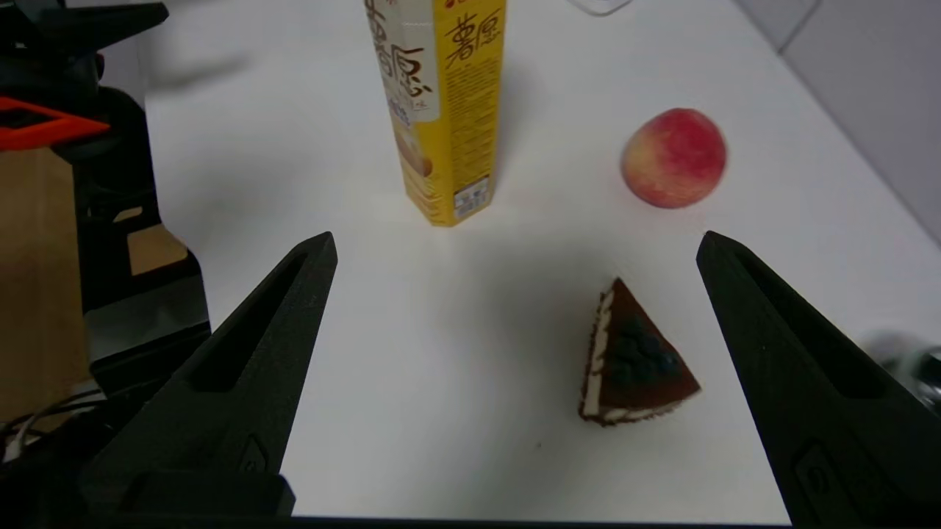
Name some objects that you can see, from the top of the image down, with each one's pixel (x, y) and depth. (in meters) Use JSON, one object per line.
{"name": "yellow carton", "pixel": [440, 61], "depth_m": 0.240}
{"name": "red peach", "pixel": [678, 158], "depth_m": 0.375}
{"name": "chocolate cake slice", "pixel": [633, 373], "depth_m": 0.312}

